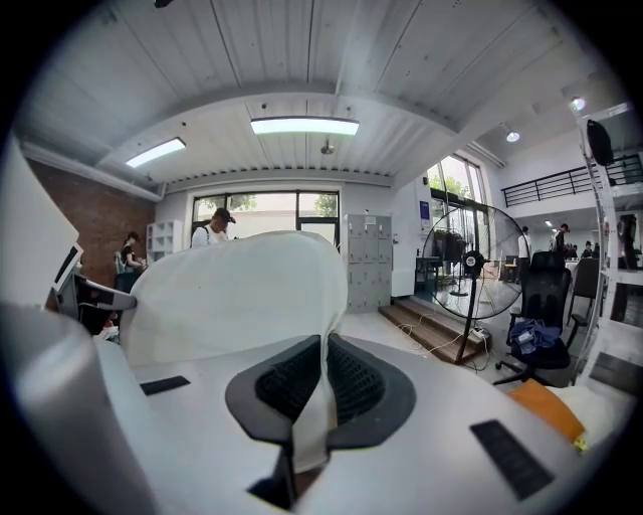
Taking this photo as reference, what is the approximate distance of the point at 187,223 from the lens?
336.8cm

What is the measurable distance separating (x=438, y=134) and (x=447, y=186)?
3.630 metres

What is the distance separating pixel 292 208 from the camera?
155.88 inches

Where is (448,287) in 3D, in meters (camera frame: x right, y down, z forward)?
(3.718, 0.911, 3.847)

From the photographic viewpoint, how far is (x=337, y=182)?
3754 mm

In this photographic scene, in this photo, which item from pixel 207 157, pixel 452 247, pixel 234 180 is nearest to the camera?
pixel 207 157

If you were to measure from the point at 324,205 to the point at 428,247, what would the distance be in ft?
10.961

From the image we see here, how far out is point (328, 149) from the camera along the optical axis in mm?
2129

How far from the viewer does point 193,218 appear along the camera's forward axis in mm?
3564

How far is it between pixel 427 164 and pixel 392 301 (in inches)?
124.03

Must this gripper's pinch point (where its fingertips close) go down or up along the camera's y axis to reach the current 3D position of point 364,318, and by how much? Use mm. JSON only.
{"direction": "down", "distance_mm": 1226}

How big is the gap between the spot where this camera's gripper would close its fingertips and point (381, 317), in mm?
3371

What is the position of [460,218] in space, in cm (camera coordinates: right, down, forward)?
(484.4, -136.5, 434.3)

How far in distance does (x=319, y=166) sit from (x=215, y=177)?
2711mm

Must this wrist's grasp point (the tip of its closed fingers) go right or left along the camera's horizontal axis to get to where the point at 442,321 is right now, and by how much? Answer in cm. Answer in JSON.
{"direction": "right", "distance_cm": 193.3}

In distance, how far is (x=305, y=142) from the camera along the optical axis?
97.87 inches

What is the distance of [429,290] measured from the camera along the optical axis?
3.556 metres

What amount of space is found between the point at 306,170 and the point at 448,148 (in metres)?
3.054

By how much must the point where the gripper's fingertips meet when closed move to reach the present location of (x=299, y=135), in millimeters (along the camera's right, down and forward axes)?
(-442, -2218, 2186)

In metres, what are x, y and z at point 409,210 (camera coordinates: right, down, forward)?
(2.415, -1.325, 3.983)

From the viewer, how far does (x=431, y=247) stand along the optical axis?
13.563 ft

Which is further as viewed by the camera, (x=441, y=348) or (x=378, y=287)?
(x=378, y=287)

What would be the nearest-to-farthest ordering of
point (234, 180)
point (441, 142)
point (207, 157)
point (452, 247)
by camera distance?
point (441, 142) < point (207, 157) < point (234, 180) < point (452, 247)

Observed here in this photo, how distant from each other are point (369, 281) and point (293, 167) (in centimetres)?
322.4

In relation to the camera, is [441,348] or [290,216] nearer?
[441,348]

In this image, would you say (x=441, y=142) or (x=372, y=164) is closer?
(x=441, y=142)

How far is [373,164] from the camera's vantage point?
321.5 cm
